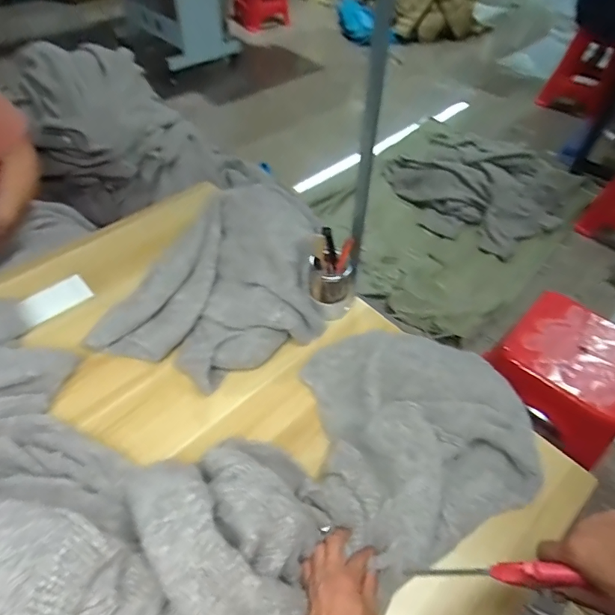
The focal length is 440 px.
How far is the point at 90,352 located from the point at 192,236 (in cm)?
27.1

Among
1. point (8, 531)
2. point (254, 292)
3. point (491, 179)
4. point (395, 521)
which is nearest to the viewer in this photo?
point (8, 531)

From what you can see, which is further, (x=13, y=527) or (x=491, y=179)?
(x=491, y=179)

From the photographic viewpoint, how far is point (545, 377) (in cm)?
101.9

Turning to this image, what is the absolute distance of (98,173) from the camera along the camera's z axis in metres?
1.338

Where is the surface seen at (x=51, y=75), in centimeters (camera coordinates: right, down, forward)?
(-77.0, -69.8, 132.2)

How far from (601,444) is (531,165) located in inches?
66.83

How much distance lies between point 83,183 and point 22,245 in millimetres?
559

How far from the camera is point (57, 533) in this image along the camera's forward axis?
0.444m

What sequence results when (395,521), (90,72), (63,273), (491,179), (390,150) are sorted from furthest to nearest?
(390,150), (491,179), (90,72), (63,273), (395,521)

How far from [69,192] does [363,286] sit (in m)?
1.085

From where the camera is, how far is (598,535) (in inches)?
15.69

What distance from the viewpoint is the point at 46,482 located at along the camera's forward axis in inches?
21.98

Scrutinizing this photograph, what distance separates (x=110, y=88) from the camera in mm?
1395

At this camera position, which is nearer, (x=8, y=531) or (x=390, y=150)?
(x=8, y=531)

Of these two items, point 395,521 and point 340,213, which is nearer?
point 395,521

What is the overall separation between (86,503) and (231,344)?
291 mm

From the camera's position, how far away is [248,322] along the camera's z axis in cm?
73.9

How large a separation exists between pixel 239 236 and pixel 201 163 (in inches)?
27.37

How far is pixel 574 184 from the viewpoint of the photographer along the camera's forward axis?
7.995ft

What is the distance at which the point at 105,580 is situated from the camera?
0.433m

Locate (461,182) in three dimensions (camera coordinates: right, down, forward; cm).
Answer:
(72.5, -58.8, 206.5)

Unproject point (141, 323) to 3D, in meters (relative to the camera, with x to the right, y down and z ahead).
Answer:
(-0.292, 0.028, 0.775)
